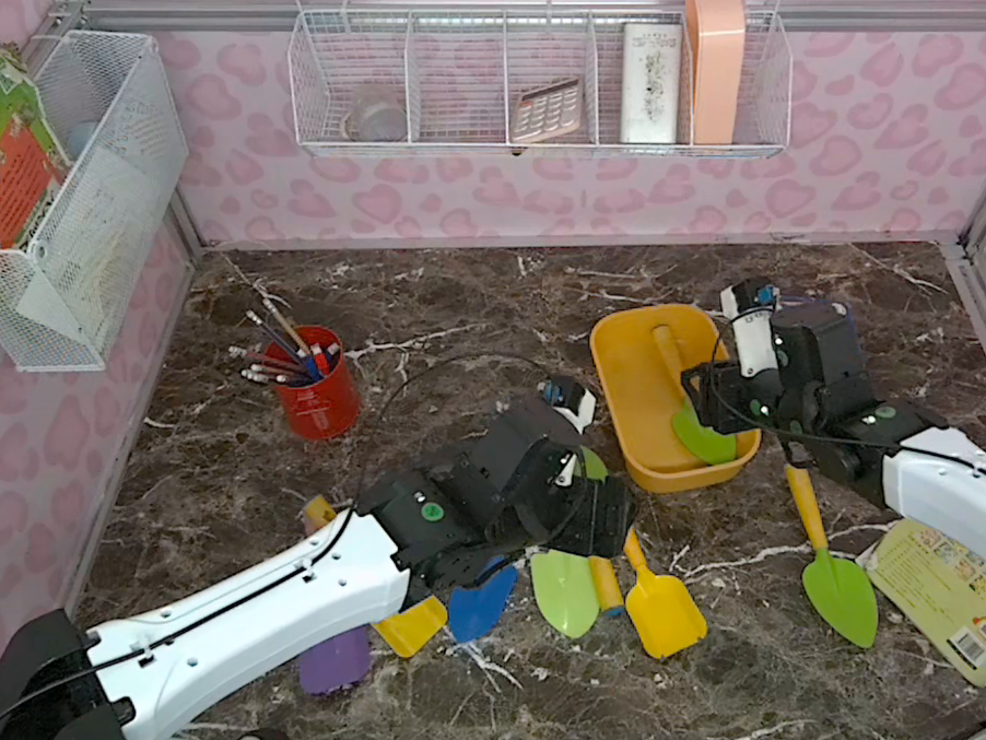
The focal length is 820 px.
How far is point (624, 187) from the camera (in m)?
1.20
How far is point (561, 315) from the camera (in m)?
1.15
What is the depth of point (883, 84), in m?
1.07
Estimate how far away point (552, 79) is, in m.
1.02
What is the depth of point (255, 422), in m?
1.04
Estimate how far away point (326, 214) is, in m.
1.24
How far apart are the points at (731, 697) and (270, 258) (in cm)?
86.3
